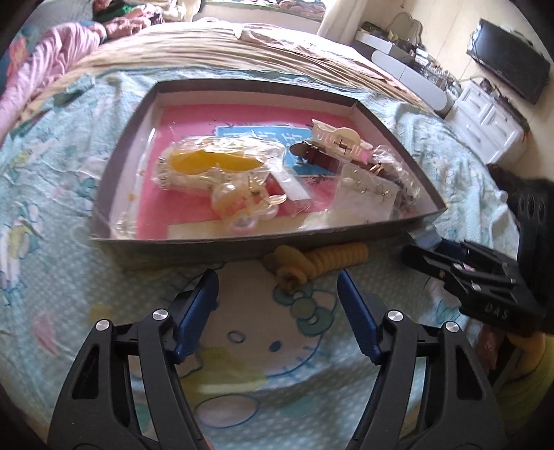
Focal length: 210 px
(1) Depth estimate for point (321, 68), please. I need it in millimeters. Just the number.
Solution: 490
(2) Estimate the distance between the camera and the shallow grey box at (194, 248). I need it in millimeters. Just the number.
Solution: 104
(3) In this image, which is closer: point (329, 218) or the Hello Kitty bedsheet at (242, 346)?
Solution: Hello Kitty bedsheet at (242, 346)
(4) What distance separates point (344, 358) from the camera? I need it in millimeters. Just the number.
Solution: 110
(5) Point (383, 256) further away than point (435, 149)?
Solution: No
(6) How far back from the lens is point (232, 53)? I need it in millimeters. Just the number.
Solution: 438
(7) Is point (337, 106) more distant from the camera than 100 mm?
Solution: Yes
